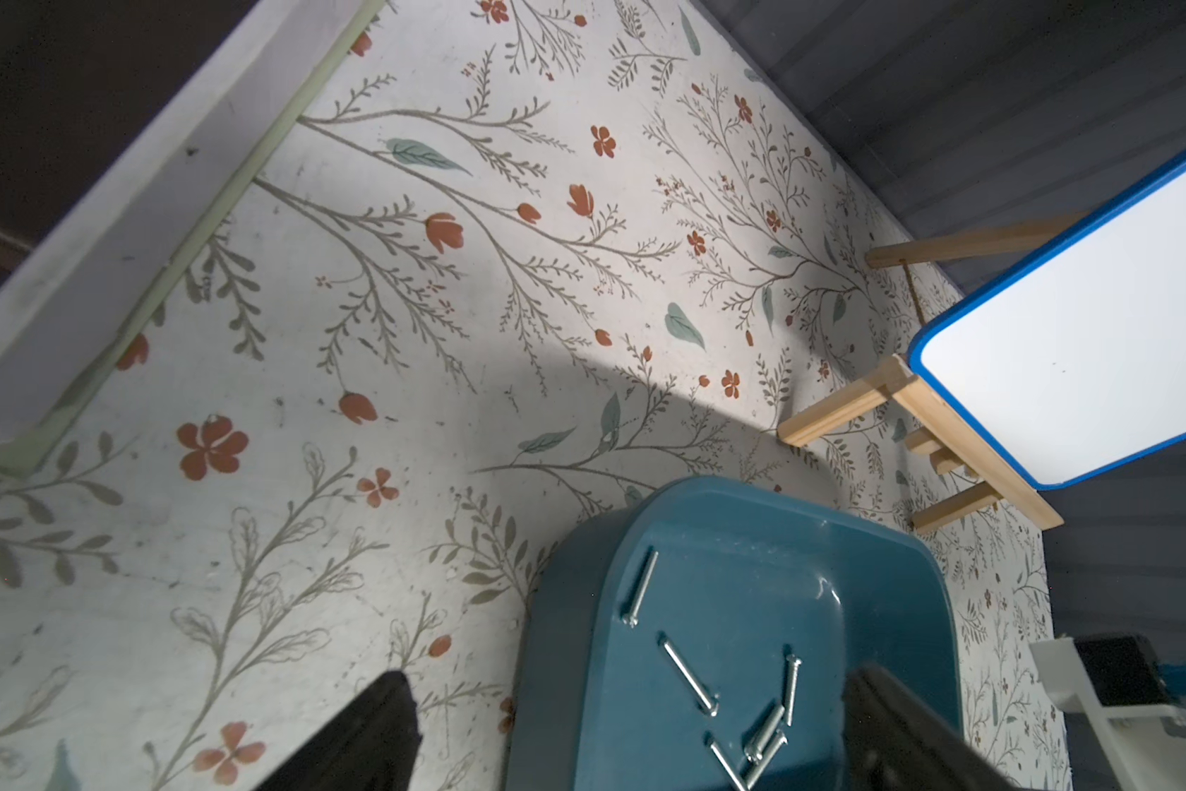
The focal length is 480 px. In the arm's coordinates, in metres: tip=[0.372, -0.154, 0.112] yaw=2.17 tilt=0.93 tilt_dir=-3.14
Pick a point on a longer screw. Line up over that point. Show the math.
Longer screw: pixel (793, 663)
Where the gripper would land: (463, 634)
Offset right in the image ≈ 0.179 m
Offset up in the image ≈ -0.028 m
Image right, in the arm's axes = (cos(yaw), sin(yaw)) = (cos(2.17), sin(2.17)) = (-0.564, 0.826)
Image up, in the arm's axes = (-sin(yaw), cos(yaw)) = (-0.826, -0.564)
Move = offset right * image right + offset up * image up = 0.179 * (-0.564, 0.826) + (-0.028) * (-0.826, -0.564) = (-0.078, 0.164) m
New position = tip + move = (0.372, -0.154) + (-0.078, 0.164) = (0.294, 0.010) m
Distance to move = sqrt((-0.078)^2 + 0.164^2) = 0.182 m
Lined up already (within 0.02 m)? 0.182 >= 0.02, so no
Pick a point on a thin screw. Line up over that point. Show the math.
Thin screw: pixel (708, 701)
Where the gripper would land: (463, 634)
Offset right in the image ≈ 0.113 m
Offset up in the image ≈ -0.036 m
Image right, in the arm's axes = (cos(yaw), sin(yaw)) = (cos(2.17), sin(2.17)) = (-0.564, 0.826)
Image up, in the arm's axes = (-sin(yaw), cos(yaw)) = (-0.826, -0.564)
Move = offset right * image right + offset up * image up = 0.113 * (-0.564, 0.826) + (-0.036) * (-0.826, -0.564) = (-0.034, 0.114) m
New position = tip + move = (0.372, -0.154) + (-0.034, 0.114) = (0.338, -0.040) m
Distance to move = sqrt((-0.034)^2 + 0.114^2) = 0.119 m
Lined up already (within 0.02 m)? 0.119 >= 0.02, so no
